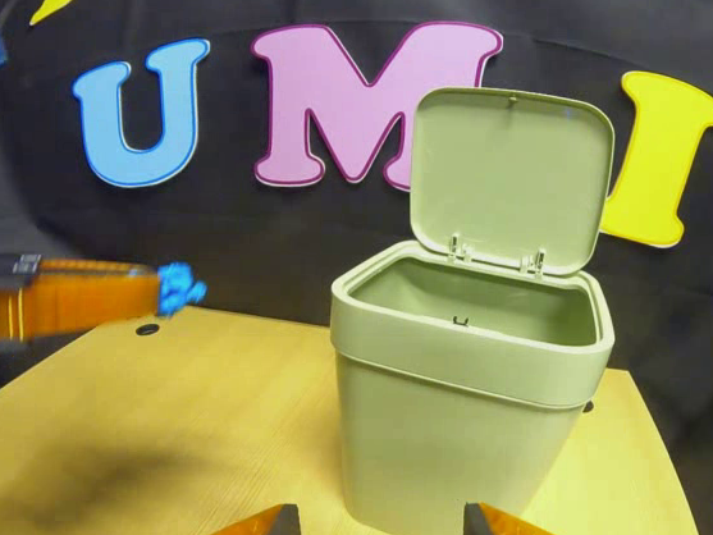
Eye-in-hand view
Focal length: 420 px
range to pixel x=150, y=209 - 29.6 in
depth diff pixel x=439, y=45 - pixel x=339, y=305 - 8.0 in
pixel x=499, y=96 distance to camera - 13.6 in
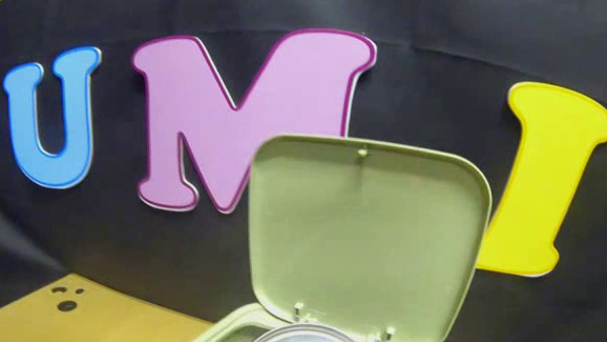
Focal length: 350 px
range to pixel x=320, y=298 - 11.0 in
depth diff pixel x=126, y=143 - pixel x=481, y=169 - 5.3 in
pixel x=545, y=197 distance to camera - 14.0 in
